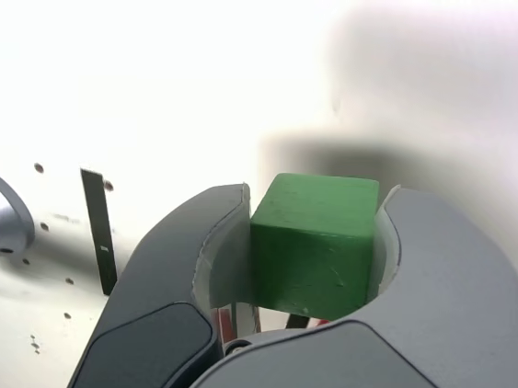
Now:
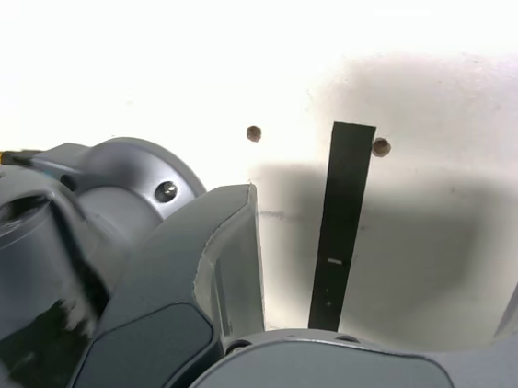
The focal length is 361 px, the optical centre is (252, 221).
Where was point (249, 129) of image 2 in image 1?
[35, 164]
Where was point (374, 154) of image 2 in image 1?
[106, 189]
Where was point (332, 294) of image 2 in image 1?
[109, 269]
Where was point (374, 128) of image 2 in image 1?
[101, 175]
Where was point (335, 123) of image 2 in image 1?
[81, 170]
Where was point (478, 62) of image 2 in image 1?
[140, 150]
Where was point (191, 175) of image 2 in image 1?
[7, 188]
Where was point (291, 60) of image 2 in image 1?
[48, 131]
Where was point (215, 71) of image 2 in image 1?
[8, 129]
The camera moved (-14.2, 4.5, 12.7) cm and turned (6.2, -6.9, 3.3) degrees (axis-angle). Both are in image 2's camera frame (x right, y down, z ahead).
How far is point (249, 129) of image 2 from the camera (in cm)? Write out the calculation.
In image 1: (35, 164)
Lens distortion: small
With the camera's turn undone = (35, 164) rotated by (-6.2, 6.9, -3.3) degrees = (90, 216)
Shift in x = 90 - 249 = -159 px
Pixels from centre = 90 - 252 = -162 px
Depth = (focal length · move right - pixels from centre · move ahead) / shift = (361 · (-14.2) - (-162) · 12.7) / (-159) = (-5126.2 - (-2057.4)) / (-159) = -3068.8 / (-159) = 19.3 cm
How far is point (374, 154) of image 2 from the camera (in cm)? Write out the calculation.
In image 1: (106, 189)
Lens distortion: small
With the camera's turn undone = (106, 189) rotated by (-6.2, 6.9, -3.3) degrees = (154, 236)
Shift in x = 154 - 374 = -220 px
Pixels from centre = 154 - 252 = -98 px
Depth = (focal length · move right - pixels from centre · move ahead) / shift = (361 · (-14.2) - (-98) · 12.7) / (-220) = (-5126.2 - (-1244.6)) / (-220) = -3881.6 / (-220) = 17.6 cm
